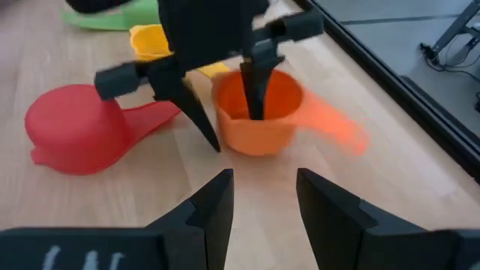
Q: Switching this landscape shot to portrait by rotating it 90 degrees to the left, is the red cup at column 84, row 132 below or above the orange cup at column 295, row 109?
A: below
Q: If a tool sweeps the red cup at column 84, row 132 rightward in the camera image, does the red cup at column 84, row 132 get closer to the orange cup at column 295, row 109?
A: yes
